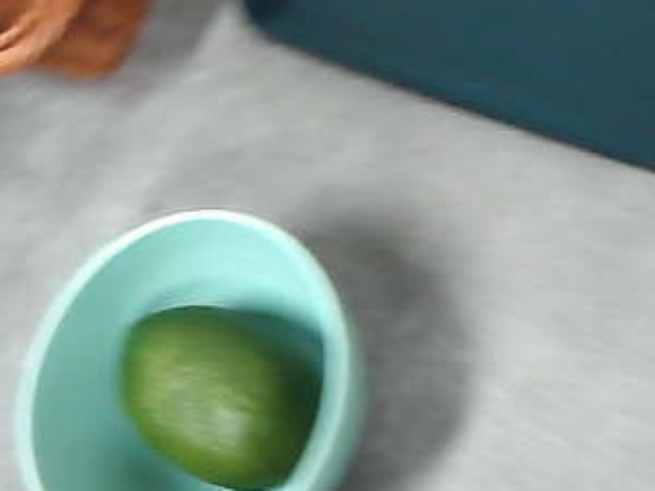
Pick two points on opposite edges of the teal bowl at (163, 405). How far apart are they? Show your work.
Physical span ≈ 11.6 cm
Edges: (25, 474), (346, 314)
Apparent span = sqrt((346 - 25)^2 + (474 - 314)^2) = 359 px
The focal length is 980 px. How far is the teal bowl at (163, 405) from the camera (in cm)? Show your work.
Depth = focal length * physical span / apparent span = 980 * 11.6 / 359 = 31.7 cm
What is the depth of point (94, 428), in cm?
34.7
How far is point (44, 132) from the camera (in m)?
0.45
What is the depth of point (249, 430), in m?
0.31
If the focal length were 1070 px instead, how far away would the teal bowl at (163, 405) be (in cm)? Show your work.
Depth = focal length * physical span / apparent span = 1070 * 11.6 / 359 = 34.6 cm
